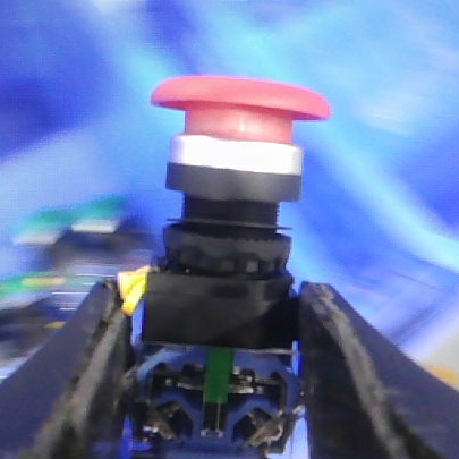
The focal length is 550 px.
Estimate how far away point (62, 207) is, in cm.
40.7
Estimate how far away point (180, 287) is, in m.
0.113
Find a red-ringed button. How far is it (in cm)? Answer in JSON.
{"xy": [226, 107], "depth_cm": 11.5}
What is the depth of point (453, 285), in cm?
26.3
